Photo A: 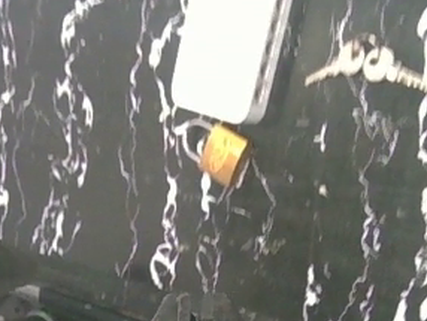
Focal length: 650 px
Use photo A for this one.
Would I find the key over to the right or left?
right
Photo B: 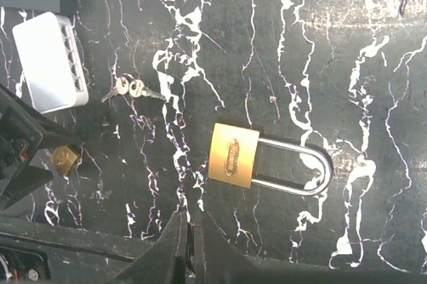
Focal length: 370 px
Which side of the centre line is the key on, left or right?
left
